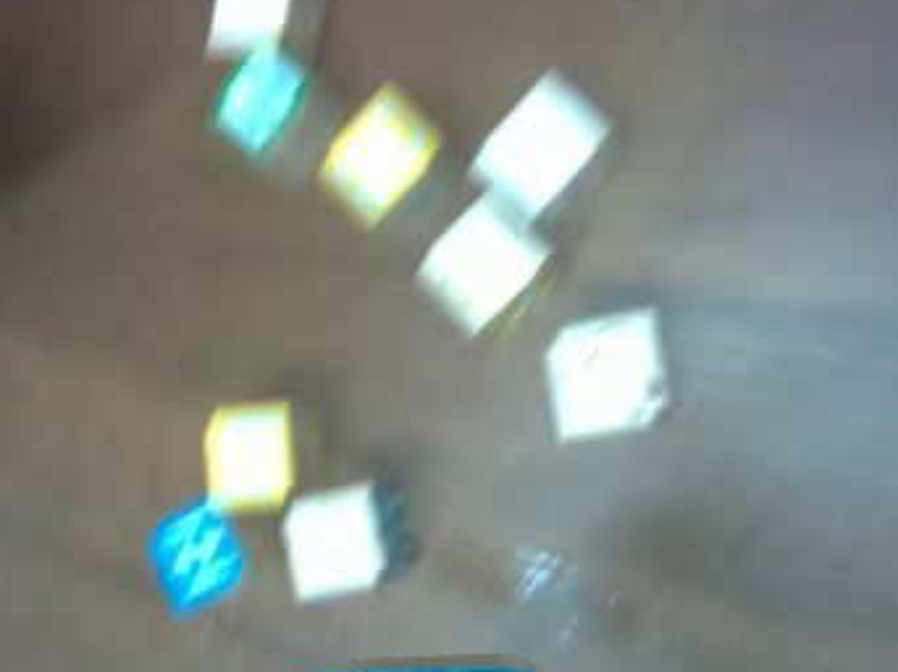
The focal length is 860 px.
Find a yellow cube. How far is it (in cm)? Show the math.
Position in the image: (250, 429)
Endpoints: (249, 405), (249, 510)
Span in pixels = 510 - 405 = 105 px
True span ≈ 3.7 cm
Distance from the camera = focal length · true span / span in pixels = 860 · 3.7 / 105 = 30.3 cm
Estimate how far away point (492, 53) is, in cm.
30.6
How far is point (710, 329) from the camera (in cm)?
28.2
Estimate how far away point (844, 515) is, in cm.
26.9
